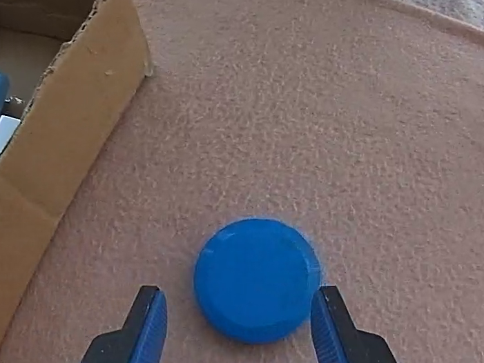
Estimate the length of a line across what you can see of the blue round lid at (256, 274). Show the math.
Real size ≈ 4.9 cm
Edge pixels: (232, 338), (278, 220)
Apparent size = √((278 - 232)² + (338 - 220)²) = 127 px
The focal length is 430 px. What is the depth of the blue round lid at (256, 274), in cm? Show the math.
Distance = focal length · real size / apparent size = 430 · 4.9 / 127 = 16.6 cm
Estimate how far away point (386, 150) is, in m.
0.193
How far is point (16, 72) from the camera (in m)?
0.223
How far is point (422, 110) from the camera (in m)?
0.201
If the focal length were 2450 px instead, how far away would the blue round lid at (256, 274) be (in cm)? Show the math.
Distance = focal length · real size / apparent size = 2450 · 4.9 / 127 = 94.5 cm
